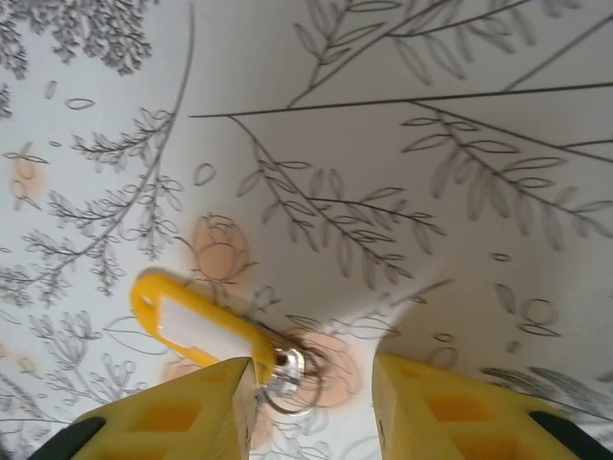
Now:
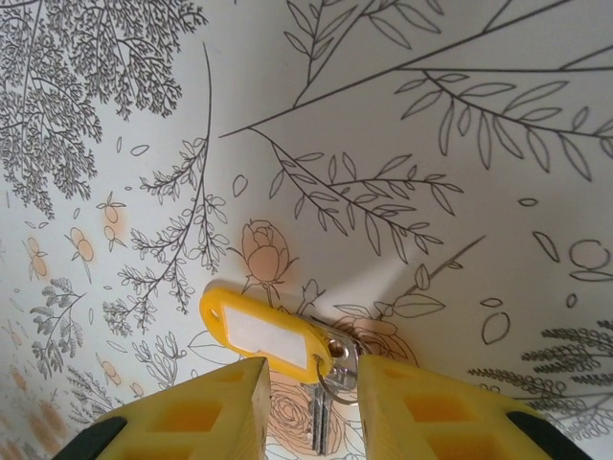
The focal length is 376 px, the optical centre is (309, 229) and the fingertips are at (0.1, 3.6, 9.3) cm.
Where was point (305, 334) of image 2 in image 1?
[252, 339]
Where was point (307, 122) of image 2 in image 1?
[300, 128]
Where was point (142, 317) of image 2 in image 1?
[49, 290]
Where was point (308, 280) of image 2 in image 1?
[264, 286]
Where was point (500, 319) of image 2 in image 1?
[447, 353]
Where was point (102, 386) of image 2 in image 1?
out of view
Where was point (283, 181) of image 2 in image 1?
[259, 182]
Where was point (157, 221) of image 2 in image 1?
[89, 190]
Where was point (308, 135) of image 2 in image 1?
[298, 142]
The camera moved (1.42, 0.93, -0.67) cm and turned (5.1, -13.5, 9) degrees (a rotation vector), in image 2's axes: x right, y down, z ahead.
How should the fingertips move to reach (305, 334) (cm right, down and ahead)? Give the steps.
Same point in image 1: (252, 339)
Lens distortion: small
With the camera's turn undone = (252, 339) rotated by (-5.1, 13.5, -9) degrees = (362, 377)
Parallax in x = 362 - 305 = 57 px
Pixels from centre = 362 - 309 = 53 px
Depth = (focal length * move right - pixels from centre * move ahead) / parallax = (376 * 1.42 - 53 * (-0.67)) / 57 = (533.92 - (-35.51)) / 57 = 569.43 / 57 = 10.0 cm
Right of the camera = (x - centre x) * depth / focal length = (305 - 309) * 10.0 / 376 = -0.1 cm
Down from the camera = (y - centre y) * depth / focal length = (334 - 229) * 10.0 / 376 = 2.8 cm
From the fingertips = (right, down, depth) - fingertips = (-0.1, 2.8, 10.0) - (0.1, 3.6, 9.3) = (-0.2, -0.8, 0.7) cm
Between the fingers? maybe
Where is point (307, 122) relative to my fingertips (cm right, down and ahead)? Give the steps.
Same point in image 1: (300, 128)
Lens distortion: small
With the camera's turn undone = (300, 128) rotated by (-5.1, 13.5, -9) degrees = (376, 157)
Parallax in x = 376 - 307 = 69 px
Pixels from centre = 376 - 309 = 67 px
Depth = (focal length * move right - pixels from centre * move ahead) / parallax = (376 * 1.42 - 67 * (-0.67)) / 69 = (533.92 - (-44.89)) / 69 = 578.81 / 69 = 8.4 cm
Right of the camera = (x - centre x) * depth / focal length = (307 - 309) * 8.4 / 376 = 0.0 cm
Down from the camera = (y - centre y) * depth / focal length = (122 - 229) * 8.4 / 376 = -2.4 cm
From the fingertips = (right, down, depth) - fingertips = (0.0, -2.4, 8.4) - (0.1, 3.6, 9.3) = (-0.1, -6.0, -0.9) cm
Between the fingers? no
